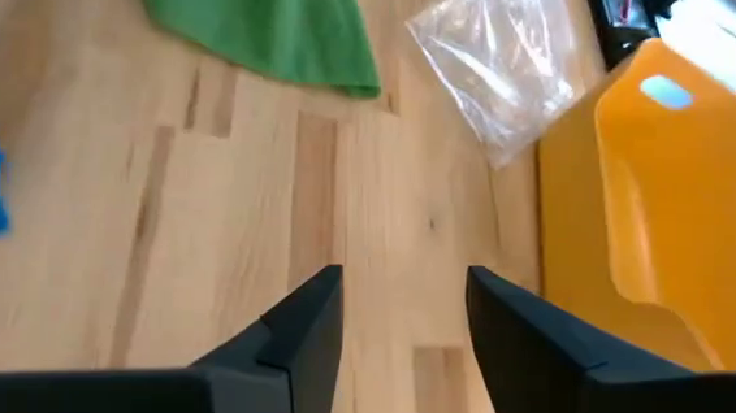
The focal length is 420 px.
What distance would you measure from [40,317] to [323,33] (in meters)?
0.260

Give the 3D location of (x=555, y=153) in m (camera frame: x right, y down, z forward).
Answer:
(0.164, -0.046, 0.367)

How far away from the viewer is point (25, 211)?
20.7 centimetres

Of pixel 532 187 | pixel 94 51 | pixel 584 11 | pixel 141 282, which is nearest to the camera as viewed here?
pixel 141 282

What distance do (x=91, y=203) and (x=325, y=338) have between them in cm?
19.8

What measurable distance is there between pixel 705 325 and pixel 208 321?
41.4 centimetres

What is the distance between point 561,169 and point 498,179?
0.051 m

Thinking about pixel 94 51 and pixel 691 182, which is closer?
pixel 94 51

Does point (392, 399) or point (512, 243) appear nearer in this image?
point (392, 399)

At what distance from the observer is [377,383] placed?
257 millimetres

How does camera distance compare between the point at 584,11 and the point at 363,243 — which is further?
the point at 584,11

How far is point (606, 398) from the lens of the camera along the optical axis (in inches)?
2.07

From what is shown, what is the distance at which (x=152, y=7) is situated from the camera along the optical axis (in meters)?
0.270

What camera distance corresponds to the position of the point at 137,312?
0.213 m

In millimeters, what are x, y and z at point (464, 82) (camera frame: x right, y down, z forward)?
(89, -115, 388)

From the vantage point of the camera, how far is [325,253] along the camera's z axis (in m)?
0.272

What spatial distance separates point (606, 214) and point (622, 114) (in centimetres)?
17.7

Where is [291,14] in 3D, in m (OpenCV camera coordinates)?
(-0.058, -0.145, 0.318)

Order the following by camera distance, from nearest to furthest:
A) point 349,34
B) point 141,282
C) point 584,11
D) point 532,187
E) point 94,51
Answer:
point 141,282 < point 94,51 < point 349,34 < point 532,187 < point 584,11

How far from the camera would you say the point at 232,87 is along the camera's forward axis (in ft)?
0.928

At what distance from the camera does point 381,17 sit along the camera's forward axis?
0.374 meters

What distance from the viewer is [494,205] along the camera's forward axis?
35.6 cm

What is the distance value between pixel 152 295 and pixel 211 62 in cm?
15.7
